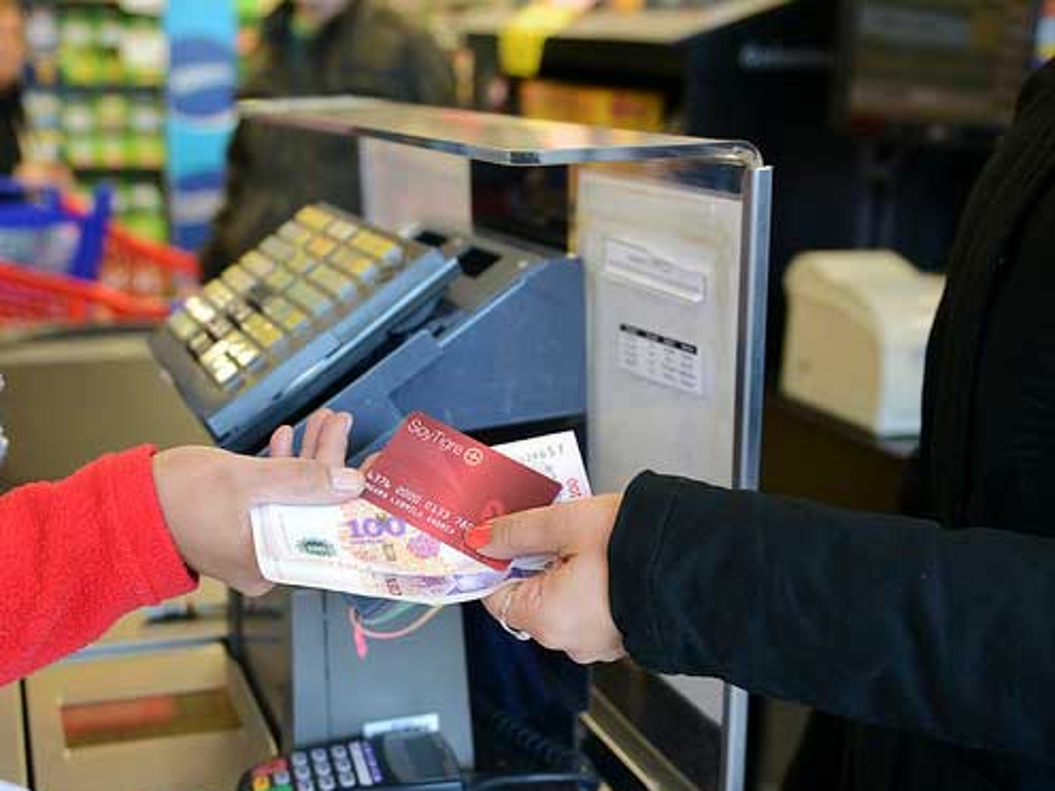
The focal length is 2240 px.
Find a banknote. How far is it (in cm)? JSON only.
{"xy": [396, 543], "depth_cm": 95.8}
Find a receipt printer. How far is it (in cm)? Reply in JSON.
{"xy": [858, 337], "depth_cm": 187.5}
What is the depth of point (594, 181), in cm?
112.9
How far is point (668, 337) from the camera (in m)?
1.08
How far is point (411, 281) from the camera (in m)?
1.08
